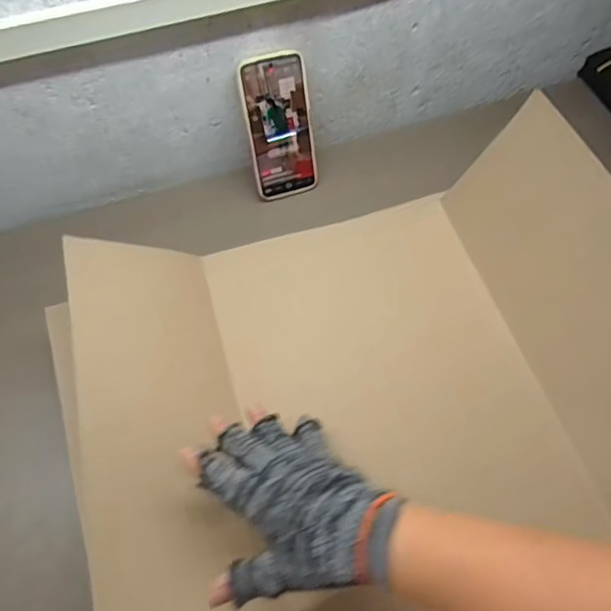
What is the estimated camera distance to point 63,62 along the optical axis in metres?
0.529

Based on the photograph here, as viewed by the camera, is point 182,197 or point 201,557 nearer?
point 201,557

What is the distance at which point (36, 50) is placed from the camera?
504 millimetres

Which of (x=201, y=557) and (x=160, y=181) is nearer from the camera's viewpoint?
(x=201, y=557)

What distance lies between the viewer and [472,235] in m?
0.594

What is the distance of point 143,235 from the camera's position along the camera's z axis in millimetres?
737

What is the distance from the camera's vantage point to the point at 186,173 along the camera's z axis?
0.705m

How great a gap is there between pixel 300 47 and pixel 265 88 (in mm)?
62

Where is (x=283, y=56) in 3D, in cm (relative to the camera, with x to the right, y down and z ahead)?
(-2.5, -27.9, 59.8)

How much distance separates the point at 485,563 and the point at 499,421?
13.22 inches

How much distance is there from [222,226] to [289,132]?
17.7 cm

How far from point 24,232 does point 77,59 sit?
26.2cm

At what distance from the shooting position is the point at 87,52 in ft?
1.734

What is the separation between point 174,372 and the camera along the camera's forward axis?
19.69 inches

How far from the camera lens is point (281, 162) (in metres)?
0.669

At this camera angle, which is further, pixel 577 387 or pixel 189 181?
pixel 189 181

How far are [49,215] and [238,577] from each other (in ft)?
1.746

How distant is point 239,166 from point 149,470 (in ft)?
1.377

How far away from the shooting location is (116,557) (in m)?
0.407

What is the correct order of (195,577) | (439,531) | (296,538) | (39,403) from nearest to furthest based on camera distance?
(439,531), (296,538), (195,577), (39,403)

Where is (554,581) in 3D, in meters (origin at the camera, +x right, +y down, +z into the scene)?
(0.135, 0.149, 0.288)

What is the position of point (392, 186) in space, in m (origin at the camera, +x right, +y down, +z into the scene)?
(0.158, -0.218, 0.975)

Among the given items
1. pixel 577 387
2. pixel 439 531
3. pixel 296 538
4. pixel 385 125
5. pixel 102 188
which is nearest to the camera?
pixel 439 531
